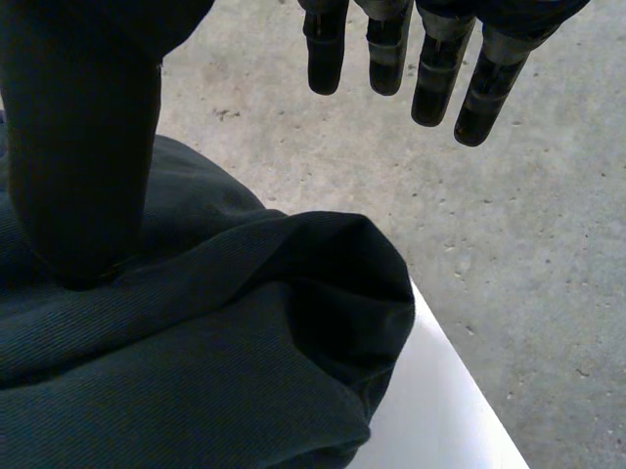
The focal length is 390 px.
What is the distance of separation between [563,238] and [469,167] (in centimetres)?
15.3

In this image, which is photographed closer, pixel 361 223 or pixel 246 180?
pixel 361 223

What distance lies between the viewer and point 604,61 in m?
0.43

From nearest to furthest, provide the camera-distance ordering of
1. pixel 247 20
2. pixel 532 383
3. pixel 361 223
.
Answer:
pixel 361 223 → pixel 247 20 → pixel 532 383

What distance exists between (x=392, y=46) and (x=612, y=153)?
45.7cm

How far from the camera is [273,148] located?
1.571 ft

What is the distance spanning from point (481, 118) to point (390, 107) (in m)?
0.33

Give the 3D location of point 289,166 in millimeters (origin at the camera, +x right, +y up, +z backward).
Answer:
(-26, 81, -483)

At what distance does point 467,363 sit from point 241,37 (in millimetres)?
513

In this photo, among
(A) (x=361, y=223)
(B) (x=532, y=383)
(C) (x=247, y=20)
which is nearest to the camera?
(A) (x=361, y=223)

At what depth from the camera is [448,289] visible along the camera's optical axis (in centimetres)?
50.5

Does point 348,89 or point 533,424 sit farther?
point 533,424

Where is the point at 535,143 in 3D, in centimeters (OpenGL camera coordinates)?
(27.1, 10.6, -45.9)

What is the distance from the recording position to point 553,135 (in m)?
0.46

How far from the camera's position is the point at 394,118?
1.518ft

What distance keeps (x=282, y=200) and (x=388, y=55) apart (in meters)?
0.35

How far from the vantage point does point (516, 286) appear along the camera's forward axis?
49.8 centimetres

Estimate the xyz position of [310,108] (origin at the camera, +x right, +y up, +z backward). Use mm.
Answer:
(1, 148, -466)

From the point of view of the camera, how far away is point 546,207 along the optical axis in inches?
18.68

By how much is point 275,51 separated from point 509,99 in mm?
281

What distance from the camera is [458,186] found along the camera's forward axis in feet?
1.56

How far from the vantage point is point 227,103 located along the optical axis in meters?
0.47

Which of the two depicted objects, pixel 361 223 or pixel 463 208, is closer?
pixel 361 223
